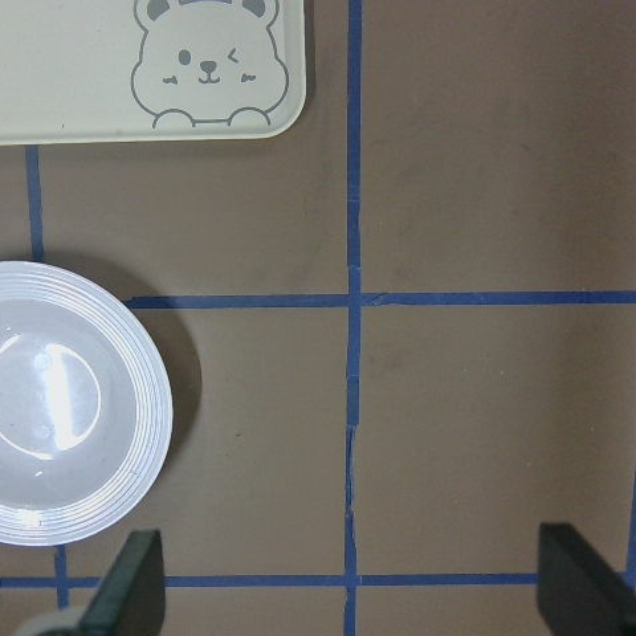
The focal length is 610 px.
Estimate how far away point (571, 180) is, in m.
0.465
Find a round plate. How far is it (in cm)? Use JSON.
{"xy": [25, 394], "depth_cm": 48.8}
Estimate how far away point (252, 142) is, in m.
0.460
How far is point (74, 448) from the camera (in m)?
0.494
